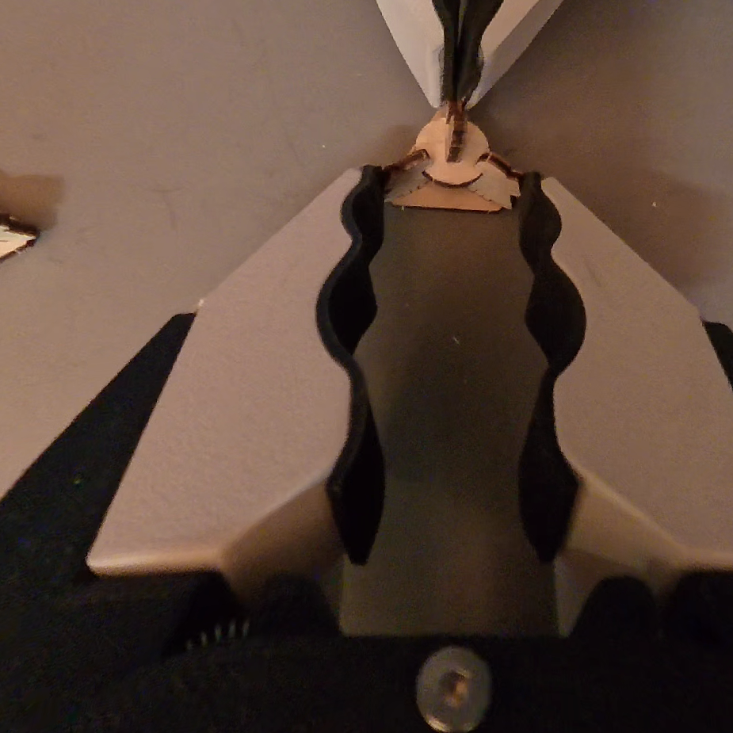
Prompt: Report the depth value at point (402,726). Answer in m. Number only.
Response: 0.054

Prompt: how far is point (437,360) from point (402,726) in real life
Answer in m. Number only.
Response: 0.101

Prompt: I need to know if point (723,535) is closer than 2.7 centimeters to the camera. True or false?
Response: False.

